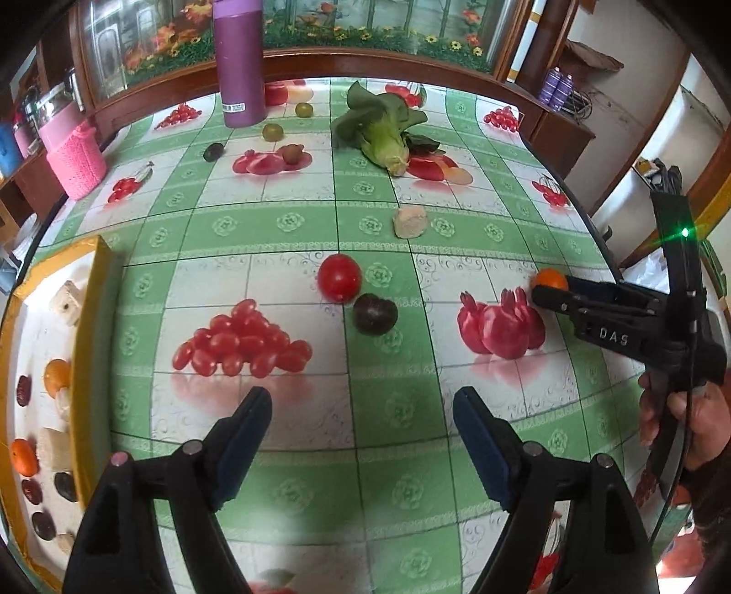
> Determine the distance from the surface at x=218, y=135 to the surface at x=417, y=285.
The distance separating the surface at x=218, y=135 and the surface at x=417, y=285 is roughly 335 mm.
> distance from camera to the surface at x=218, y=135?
From the lens, the surface at x=218, y=135 is about 287 mm away.
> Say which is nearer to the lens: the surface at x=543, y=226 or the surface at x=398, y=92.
Out of the surface at x=543, y=226 and the surface at x=398, y=92, closest to the camera is the surface at x=543, y=226.
